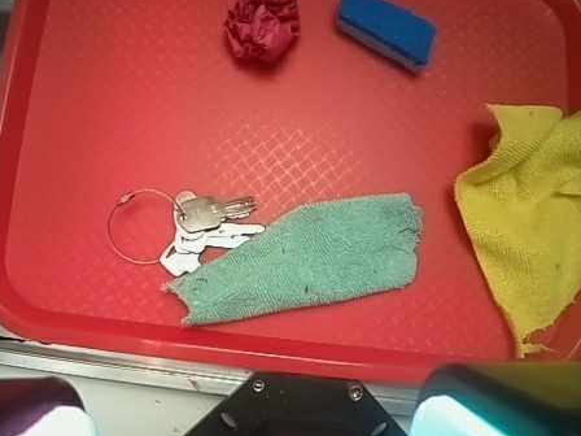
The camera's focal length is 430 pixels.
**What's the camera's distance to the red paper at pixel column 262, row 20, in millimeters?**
311

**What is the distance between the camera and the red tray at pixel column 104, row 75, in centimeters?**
31.5

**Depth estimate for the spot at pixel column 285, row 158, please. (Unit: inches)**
12.6

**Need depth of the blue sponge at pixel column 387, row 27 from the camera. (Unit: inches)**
12.8

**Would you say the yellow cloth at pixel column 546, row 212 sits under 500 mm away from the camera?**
yes

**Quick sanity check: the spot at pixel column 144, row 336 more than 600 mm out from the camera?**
no

